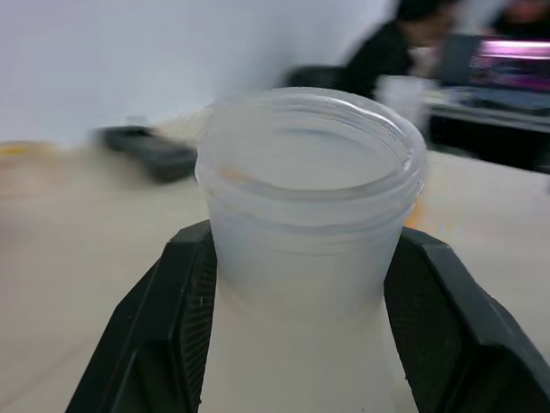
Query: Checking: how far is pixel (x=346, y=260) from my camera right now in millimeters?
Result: Pixel (x=346, y=260) sits about 72 mm away.
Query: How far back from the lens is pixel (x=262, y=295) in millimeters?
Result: Somewhere near 82 mm.
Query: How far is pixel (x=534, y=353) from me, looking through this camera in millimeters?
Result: That's 61 mm.
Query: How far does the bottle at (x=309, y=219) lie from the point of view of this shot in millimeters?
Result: 64 mm, roughly.
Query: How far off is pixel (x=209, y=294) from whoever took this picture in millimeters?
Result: The depth is 78 mm.
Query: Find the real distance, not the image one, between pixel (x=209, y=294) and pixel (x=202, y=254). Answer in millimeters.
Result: It comes to 10 mm.
